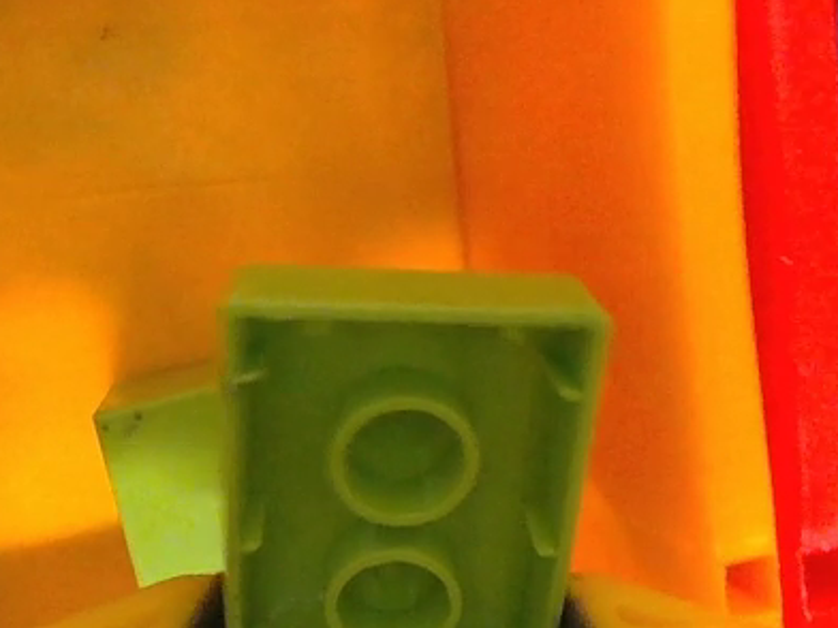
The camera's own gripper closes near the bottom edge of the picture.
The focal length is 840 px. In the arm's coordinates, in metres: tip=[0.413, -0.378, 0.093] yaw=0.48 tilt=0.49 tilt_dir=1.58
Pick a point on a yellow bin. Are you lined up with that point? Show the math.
Yellow bin: pixel (39, 63)
Spot straight below the gripper: (388, 613)
Error right in the image ~ -0.045 m
Error up in the image ~ 0.078 m
Image right, in the arm's axes = (cos(yaw), sin(yaw)) = (cos(0.48), sin(0.48)) = (0.887, 0.462)
Image up, in the arm's axes = (-sin(yaw), cos(yaw)) = (-0.462, 0.887)
Move = error right * image right + error up * image up = -0.045 * (0.887, 0.462) + 0.078 * (-0.462, 0.887) = (-0.076, 0.048) m
Goal = tip + move = (0.413, -0.378) + (-0.076, 0.048) = (0.337, -0.330) m
Distance to move = sqrt((-0.076)**2 + 0.048**2) = 0.090 m
Lined up (within 0.02 m)? 0.090 >= 0.02, so no
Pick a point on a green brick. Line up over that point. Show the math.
Green brick: pixel (411, 409)
Spot straight below the gripper: (388, 613)
Error right in the image ~ -0.002 m
Error up in the image ~ 0.025 m
Image right, in the arm's axes = (cos(yaw), sin(yaw)) = (cos(0.48), sin(0.48)) = (0.887, 0.462)
Image up, in the arm's axes = (-sin(yaw), cos(yaw)) = (-0.462, 0.887)
Move = error right * image right + error up * image up = -0.002 * (0.887, 0.462) + 0.025 * (-0.462, 0.887) = (-0.013, 0.021) m
Goal = tip + move = (0.413, -0.378) + (-0.013, 0.021) = (0.400, -0.357) m
Distance to move = sqrt((-0.013)**2 + 0.021**2) = 0.025 m
Already lined up (within 0.02 m)? 0.025 >= 0.02, so no
